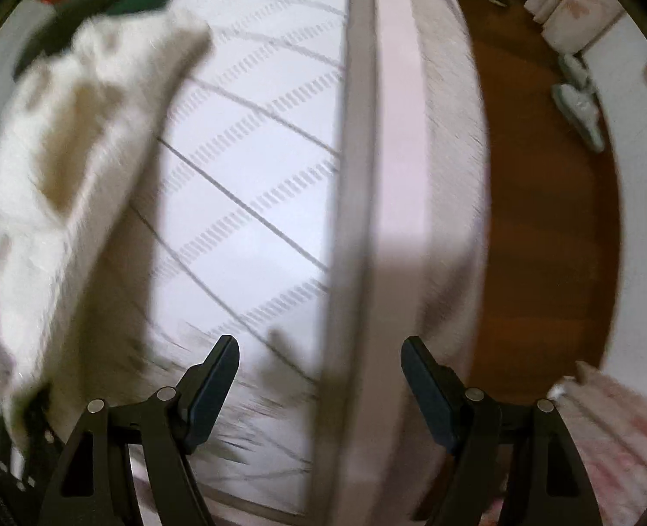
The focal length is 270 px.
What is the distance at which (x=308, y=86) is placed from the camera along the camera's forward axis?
12.8cm

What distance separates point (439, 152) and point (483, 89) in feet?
0.20

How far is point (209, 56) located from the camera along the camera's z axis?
0.447 feet

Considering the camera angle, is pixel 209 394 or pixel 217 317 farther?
pixel 217 317

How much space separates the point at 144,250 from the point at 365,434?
0.18 meters

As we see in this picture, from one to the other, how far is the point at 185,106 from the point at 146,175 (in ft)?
0.17

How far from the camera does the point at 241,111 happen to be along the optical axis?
0.13 meters

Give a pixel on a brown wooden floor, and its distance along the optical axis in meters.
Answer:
(538, 200), 0.117 meters

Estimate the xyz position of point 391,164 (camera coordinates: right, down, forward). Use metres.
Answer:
(0.034, -0.049, 0.125)

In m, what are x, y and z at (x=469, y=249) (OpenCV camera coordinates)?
(0.074, -0.008, 0.123)

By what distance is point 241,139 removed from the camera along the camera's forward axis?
0.438ft

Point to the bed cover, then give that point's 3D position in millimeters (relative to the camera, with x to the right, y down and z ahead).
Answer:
[252,200], at (-36, -32, 133)

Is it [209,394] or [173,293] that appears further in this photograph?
[173,293]

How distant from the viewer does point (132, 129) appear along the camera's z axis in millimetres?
133

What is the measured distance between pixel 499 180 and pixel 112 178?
239 mm

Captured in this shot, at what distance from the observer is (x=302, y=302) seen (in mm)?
133

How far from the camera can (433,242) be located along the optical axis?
125mm

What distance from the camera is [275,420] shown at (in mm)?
137
